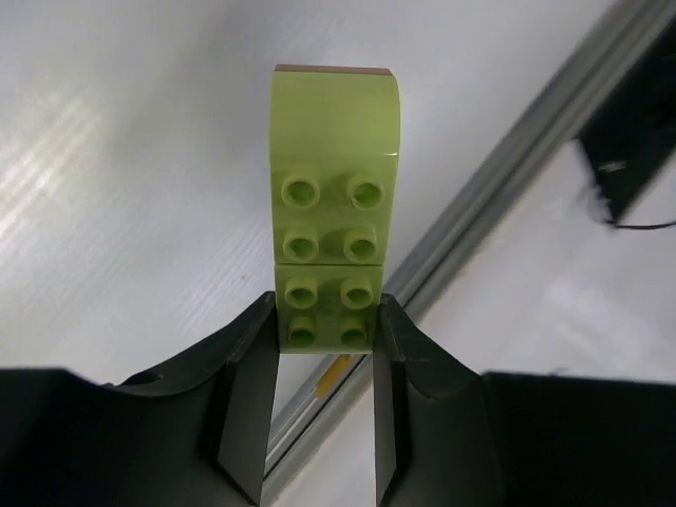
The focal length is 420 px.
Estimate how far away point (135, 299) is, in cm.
21.8
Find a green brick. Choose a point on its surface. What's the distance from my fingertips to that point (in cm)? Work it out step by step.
Where the fingertips would meet: at (321, 303), depth: about 14.9 cm
Green brick: at (334, 116), depth: about 10.0 cm
Ahead = object depth - fingertip depth = 10.0 - 14.9 = -4.9 cm
Right of the fingertips: about 0.5 cm
Down from the fingertips: about -5.1 cm
Straight-line distance = sqrt(ahead^2 + right^2 + down^2) = sqrt((-4.9)^2 + 0.5^2 + (-5.1)^2) = 7.1 cm
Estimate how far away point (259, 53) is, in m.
0.20
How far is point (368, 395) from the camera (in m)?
0.31
